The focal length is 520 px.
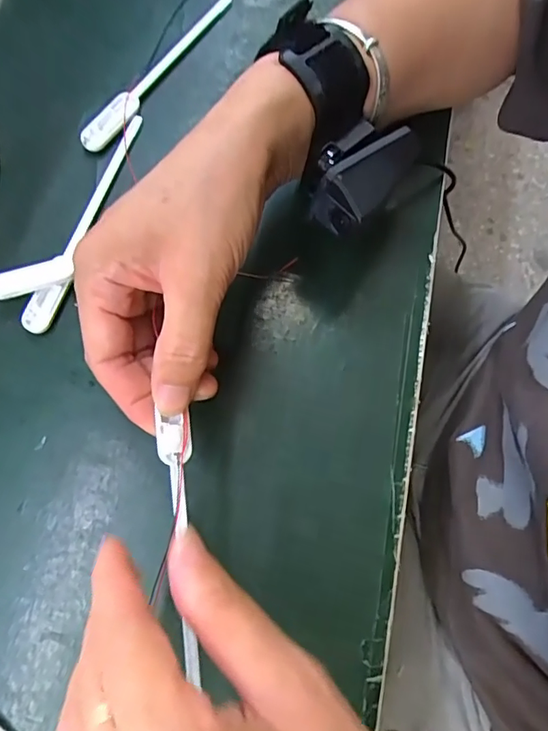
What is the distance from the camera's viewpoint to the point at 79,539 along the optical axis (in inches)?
9.87

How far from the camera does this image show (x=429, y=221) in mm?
309

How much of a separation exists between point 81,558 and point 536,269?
1.116 meters

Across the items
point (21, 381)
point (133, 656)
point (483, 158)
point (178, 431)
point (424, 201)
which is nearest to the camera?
point (133, 656)

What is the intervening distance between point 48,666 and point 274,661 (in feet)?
0.460

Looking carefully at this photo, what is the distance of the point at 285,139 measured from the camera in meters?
0.224

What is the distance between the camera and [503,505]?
34.3 centimetres

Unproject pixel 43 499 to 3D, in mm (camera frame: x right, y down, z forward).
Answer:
(-114, 66, 255)

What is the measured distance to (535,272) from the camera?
3.624ft

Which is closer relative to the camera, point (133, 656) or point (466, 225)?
point (133, 656)

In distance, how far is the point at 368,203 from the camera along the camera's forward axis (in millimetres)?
239

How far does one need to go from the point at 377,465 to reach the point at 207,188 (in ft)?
0.521

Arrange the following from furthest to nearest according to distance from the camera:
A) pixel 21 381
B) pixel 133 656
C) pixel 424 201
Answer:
pixel 424 201, pixel 21 381, pixel 133 656

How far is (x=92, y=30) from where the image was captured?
33.9cm

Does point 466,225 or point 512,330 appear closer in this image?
point 512,330

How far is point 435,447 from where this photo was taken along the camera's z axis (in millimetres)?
427

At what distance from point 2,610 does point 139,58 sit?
1.066 ft

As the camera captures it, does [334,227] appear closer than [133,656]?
No

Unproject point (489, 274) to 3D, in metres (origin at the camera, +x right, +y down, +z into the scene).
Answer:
(0.465, -0.197, 1.120)

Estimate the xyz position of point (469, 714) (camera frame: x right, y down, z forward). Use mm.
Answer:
(145, 260, 387)

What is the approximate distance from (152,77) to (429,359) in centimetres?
31.1

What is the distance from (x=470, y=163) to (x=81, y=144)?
1.044m

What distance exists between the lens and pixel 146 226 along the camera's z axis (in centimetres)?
20.5
